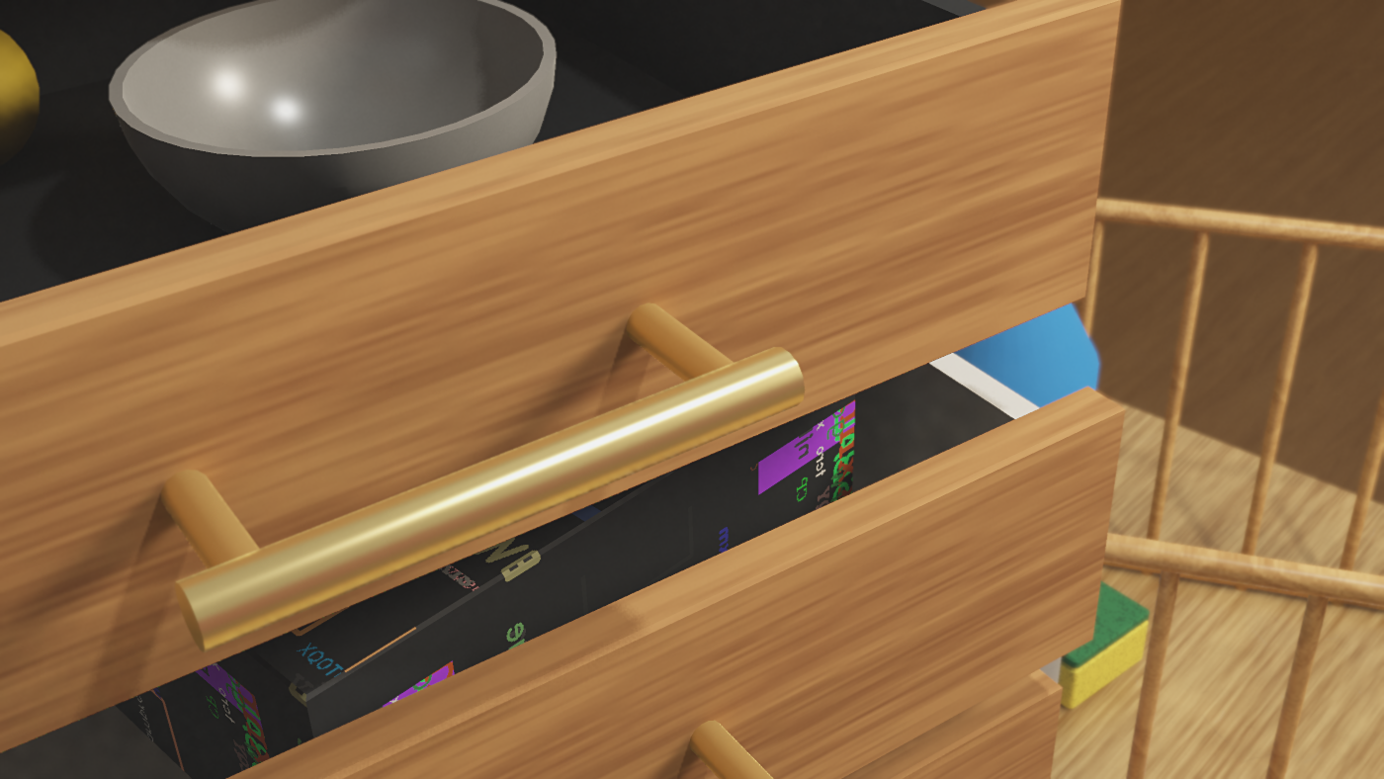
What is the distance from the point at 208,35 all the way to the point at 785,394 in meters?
0.22

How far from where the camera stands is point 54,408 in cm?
24.2

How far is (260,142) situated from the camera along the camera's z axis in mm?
431

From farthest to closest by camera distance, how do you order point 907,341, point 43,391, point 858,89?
point 907,341 → point 858,89 → point 43,391

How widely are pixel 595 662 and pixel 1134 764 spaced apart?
14.69 inches

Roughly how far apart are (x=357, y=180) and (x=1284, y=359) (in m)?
0.57

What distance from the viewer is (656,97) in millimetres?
474

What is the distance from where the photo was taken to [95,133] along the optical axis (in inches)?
18.24

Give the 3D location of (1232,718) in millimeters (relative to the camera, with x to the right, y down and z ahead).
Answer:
(265, 161, 802)

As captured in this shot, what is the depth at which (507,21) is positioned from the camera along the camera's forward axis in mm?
423

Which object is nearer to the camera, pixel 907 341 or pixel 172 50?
pixel 907 341

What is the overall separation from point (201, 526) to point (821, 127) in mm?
133

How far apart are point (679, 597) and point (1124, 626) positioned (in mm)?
537

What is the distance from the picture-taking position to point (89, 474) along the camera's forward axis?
251mm

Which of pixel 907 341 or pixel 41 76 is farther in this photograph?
pixel 41 76

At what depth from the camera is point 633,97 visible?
475 mm

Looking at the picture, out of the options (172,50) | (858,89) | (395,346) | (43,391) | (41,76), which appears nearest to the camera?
(43,391)

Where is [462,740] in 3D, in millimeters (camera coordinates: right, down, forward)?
(-42, 65, 301)

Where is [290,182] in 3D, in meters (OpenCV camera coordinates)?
(-0.088, -0.045, 0.356)

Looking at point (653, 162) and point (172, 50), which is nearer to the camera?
point (653, 162)

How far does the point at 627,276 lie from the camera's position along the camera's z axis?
29.4 cm

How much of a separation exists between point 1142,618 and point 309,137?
531 mm

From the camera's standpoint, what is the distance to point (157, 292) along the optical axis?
244 millimetres
